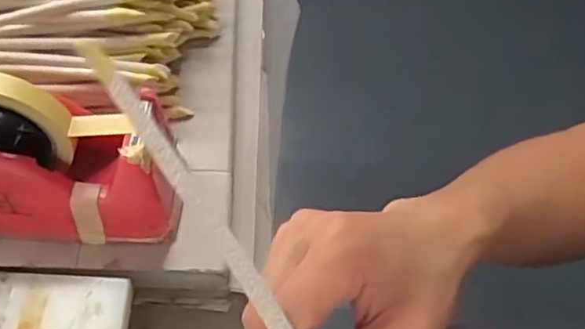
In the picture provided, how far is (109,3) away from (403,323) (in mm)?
303

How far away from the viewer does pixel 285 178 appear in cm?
144.0

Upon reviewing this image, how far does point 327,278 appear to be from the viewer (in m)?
0.269

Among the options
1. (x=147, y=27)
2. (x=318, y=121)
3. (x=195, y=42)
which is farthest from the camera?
(x=318, y=121)

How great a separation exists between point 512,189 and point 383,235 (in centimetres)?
13.7

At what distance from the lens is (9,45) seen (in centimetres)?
43.5

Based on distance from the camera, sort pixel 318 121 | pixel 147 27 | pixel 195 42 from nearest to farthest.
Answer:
pixel 147 27, pixel 195 42, pixel 318 121

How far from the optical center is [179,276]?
0.421 meters

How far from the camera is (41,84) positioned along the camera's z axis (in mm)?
437

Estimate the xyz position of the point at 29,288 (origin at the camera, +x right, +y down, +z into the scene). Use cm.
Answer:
(-17.7, 8.4, 39.8)

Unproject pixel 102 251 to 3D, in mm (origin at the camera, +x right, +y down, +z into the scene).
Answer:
(-132, 60, 415)

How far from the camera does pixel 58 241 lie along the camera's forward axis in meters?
0.416

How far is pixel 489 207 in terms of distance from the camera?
36.8cm

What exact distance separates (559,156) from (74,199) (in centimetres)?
32.2

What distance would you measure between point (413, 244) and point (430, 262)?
0.034 ft

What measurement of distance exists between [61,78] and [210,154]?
0.419 feet

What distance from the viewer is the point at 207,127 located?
477 mm

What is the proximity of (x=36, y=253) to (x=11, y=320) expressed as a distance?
47mm

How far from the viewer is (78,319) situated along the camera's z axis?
1.275 ft

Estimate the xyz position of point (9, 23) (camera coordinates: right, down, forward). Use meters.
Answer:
(-0.218, -0.108, 0.435)

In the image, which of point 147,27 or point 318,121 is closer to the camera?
point 147,27
